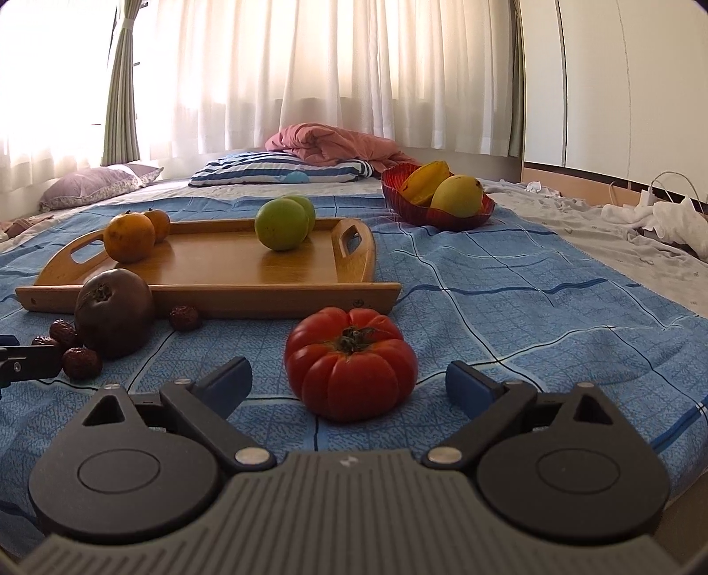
Prompt: For this image, determine the depth of the spot at pixel (x=162, y=76). Measure in m. Answer in JSON.
Response: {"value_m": 1.40}

Prompt: Estimate the true distance between the spot at pixel (x=352, y=133) and the spot at pixel (x=377, y=84). Measure in m. Answer in JSON.
Response: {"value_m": 0.50}

Prompt: Where along the depth axis is the spot at pixel (x=590, y=366), counting from the camera? Measure in m. Answer in JSON.
Response: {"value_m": 0.15}

Prompt: depth of the spot at pixel (x=377, y=84)
Measure in m. Answer in JSON.
Response: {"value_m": 1.55}

Prompt: Need depth of the spot at pixel (x=222, y=101) from the camera. Measure in m. Answer in JSON.
Response: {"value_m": 1.53}

Prompt: Depth estimate for the spot at pixel (x=352, y=133), please. Measure in m. Answer in JSON.
Response: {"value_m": 1.32}

Prompt: Find how much deeper the spot at pixel (x=203, y=84) is than the spot at pixel (x=570, y=66) in this image. Measure in m. Answer in JSON.
Response: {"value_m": 0.49}

